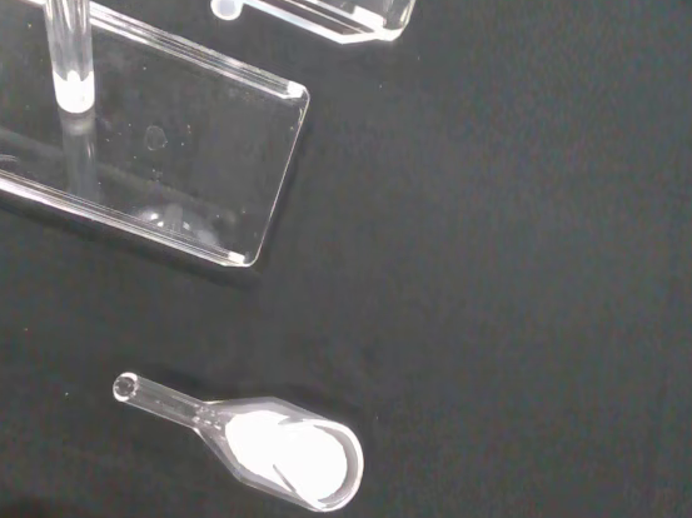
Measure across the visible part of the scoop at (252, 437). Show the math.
Actual span: about 11.1 cm
Endpoints: (114, 382), (361, 481)
Span in the image = sqrt((361 - 114)^2 + (481 - 382)^2) = 266 px
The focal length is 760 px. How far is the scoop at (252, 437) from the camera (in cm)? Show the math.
Depth = focal length * actual span / span in the image = 760 * 11.1 / 266 = 31.7 cm
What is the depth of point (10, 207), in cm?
32.8
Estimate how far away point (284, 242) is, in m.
0.35
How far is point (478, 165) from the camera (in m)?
0.39
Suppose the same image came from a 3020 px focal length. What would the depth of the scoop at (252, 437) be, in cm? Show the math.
Depth = focal length * actual span / span in the image = 3020 * 11.1 / 266 = 126.0 cm
